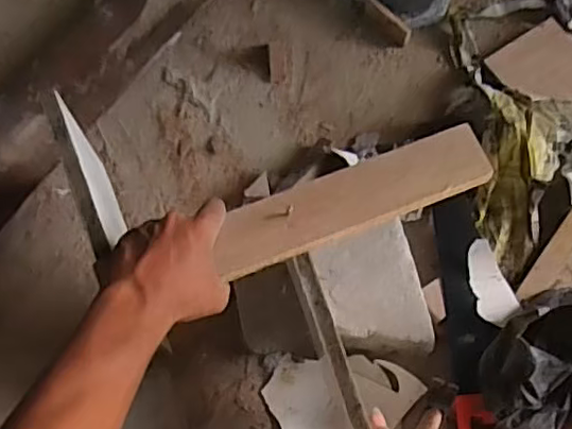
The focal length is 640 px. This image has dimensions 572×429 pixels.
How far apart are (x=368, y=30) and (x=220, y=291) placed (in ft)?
1.68

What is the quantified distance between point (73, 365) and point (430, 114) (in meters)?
0.60

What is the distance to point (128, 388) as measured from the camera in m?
0.39

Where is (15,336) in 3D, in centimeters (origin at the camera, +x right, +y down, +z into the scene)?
(-32.4, 14.9, 76.4)

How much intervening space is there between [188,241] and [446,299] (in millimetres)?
344

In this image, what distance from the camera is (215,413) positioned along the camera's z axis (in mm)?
701

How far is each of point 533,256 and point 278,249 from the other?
363mm

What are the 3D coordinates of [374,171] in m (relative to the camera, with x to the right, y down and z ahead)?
(0.076, -0.034, 0.559)

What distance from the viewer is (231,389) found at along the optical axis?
71.3cm

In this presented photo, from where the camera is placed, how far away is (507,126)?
75.5 centimetres

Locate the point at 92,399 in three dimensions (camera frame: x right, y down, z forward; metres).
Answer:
(-0.110, 0.106, 0.355)

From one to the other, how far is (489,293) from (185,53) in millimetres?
502

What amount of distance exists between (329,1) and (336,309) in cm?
45.5

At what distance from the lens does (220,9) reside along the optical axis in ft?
3.01

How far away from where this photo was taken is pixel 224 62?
890 millimetres

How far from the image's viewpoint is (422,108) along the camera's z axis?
2.795 feet

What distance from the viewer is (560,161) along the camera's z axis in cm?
75.6

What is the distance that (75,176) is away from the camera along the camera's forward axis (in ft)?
1.95
